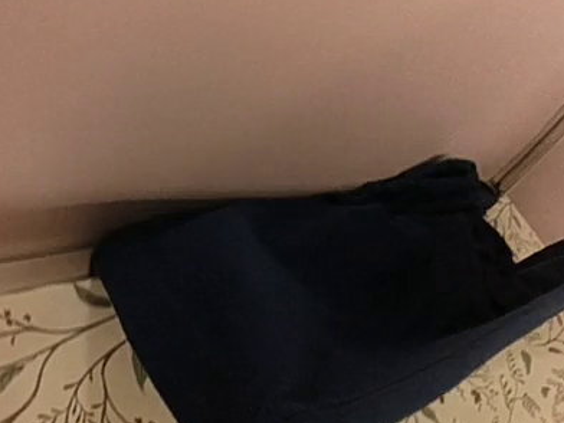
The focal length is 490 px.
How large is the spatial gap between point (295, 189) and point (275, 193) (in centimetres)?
1.9

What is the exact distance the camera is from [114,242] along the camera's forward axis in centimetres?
28.6

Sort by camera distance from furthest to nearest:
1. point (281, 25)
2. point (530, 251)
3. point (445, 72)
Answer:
point (530, 251) > point (445, 72) > point (281, 25)

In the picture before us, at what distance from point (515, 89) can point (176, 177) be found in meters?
0.39

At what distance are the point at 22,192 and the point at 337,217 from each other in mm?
240

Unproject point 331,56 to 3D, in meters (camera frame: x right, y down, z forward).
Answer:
(0.029, -0.089, 0.271)

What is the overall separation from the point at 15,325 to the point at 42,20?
0.16 metres

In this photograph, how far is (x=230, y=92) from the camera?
25.1 centimetres

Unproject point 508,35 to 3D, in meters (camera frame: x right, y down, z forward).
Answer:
(0.191, -0.148, 0.366)

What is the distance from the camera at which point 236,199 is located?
1.136 ft

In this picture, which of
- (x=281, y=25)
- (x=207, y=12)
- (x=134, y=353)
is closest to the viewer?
(x=207, y=12)

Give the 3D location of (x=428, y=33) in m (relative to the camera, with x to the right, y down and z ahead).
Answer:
(0.097, -0.118, 0.303)

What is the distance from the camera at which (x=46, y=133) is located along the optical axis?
201 mm

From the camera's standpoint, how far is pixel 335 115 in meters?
0.33

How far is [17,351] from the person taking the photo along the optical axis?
0.22 metres

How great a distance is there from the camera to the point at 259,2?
20.9cm

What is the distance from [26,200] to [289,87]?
157mm

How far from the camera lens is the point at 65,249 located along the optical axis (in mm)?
272

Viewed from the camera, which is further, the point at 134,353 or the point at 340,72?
the point at 340,72

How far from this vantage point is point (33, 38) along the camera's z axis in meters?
0.16

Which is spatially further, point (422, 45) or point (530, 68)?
point (530, 68)

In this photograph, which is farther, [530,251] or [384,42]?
[530,251]

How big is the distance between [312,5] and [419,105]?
18.4cm
